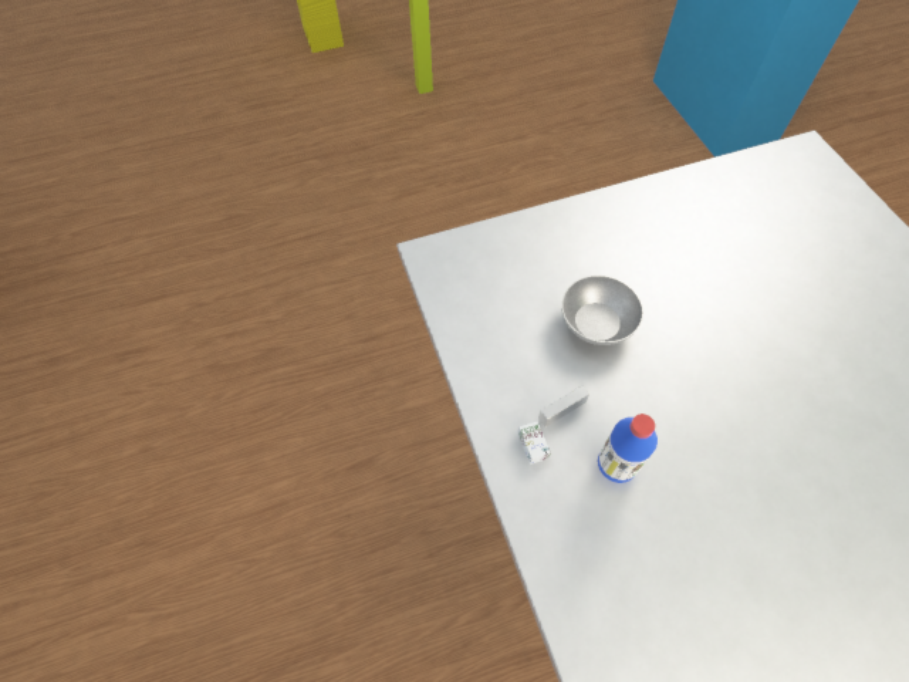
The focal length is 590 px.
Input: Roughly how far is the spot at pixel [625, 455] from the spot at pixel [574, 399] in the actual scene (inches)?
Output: about 6 in
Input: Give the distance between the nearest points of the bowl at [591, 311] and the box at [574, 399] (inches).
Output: about 3 in
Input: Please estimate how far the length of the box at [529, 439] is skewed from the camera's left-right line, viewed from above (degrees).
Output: about 73°
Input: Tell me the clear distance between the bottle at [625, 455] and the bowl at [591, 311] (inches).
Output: about 6 in
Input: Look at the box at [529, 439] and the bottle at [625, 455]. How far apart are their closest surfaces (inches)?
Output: about 3 in
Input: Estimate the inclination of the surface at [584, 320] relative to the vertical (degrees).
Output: about 89°
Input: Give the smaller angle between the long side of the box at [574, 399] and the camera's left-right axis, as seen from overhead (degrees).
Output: about 31°
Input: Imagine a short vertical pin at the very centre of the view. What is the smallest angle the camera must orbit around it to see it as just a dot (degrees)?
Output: about 31°
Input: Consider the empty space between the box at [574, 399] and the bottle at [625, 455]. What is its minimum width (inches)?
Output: about 3 in
